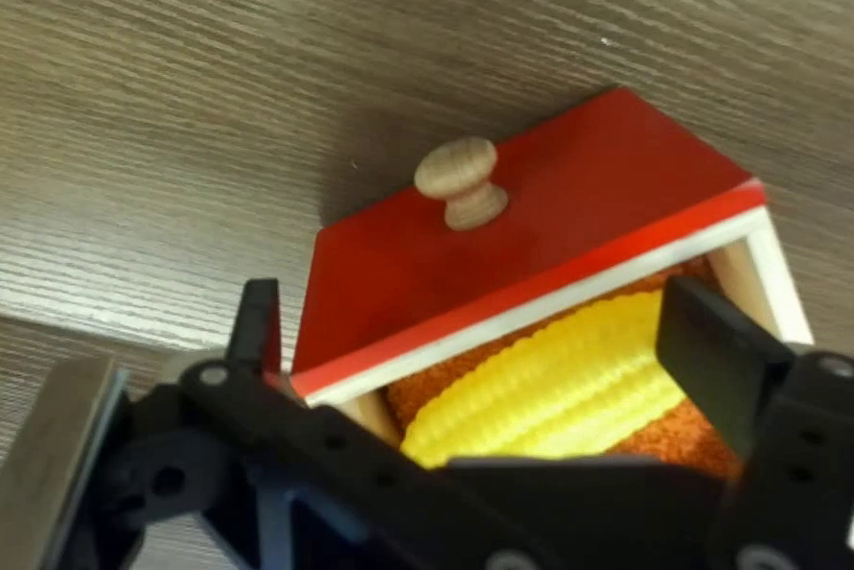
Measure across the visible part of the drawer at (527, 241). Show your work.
Real size ≈ 12.8 cm
Edges: (310, 271), (767, 208)
Size in the image = √((767 - 310)² + (271 - 208)²) = 461 px
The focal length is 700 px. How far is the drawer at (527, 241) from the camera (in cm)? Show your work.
Distance from the camera = focal length · real size / size in the image = 700 · 12.8 / 461 = 19.4 cm
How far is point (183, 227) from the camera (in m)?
0.26
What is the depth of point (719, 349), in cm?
13.6
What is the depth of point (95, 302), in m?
0.28
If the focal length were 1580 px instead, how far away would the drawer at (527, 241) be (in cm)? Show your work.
Distance from the camera = focal length · real size / size in the image = 1580 · 12.8 / 461 = 43.9 cm
